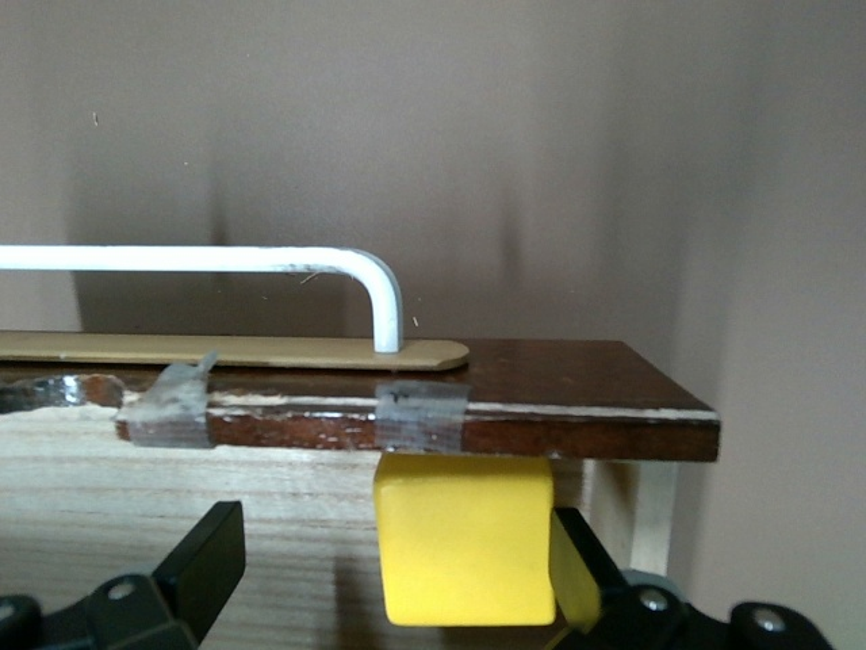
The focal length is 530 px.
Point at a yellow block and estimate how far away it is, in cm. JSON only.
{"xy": [464, 520], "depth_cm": 14.4}
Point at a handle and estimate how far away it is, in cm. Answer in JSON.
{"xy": [366, 267], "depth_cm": 15.1}
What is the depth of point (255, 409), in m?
0.124
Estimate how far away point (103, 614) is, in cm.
9.9
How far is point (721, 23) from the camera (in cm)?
26.0
